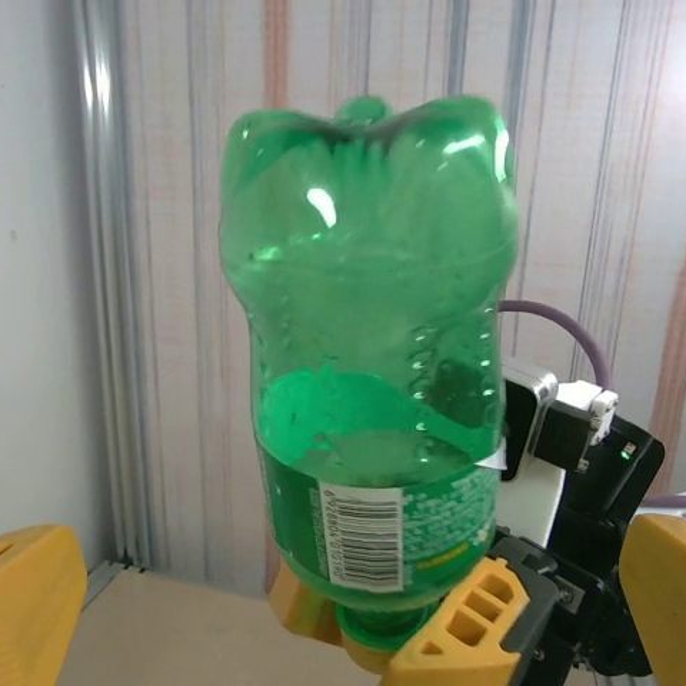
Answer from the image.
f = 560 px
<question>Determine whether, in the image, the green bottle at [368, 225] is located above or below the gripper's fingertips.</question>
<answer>above</answer>
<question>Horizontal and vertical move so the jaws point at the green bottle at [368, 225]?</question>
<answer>right: 0.3 centimetres, then up: 4.9 centimetres</answer>
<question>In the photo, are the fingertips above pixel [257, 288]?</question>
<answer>no</answer>
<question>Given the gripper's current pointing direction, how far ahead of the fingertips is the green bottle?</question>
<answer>around 2.0 centimetres</answer>
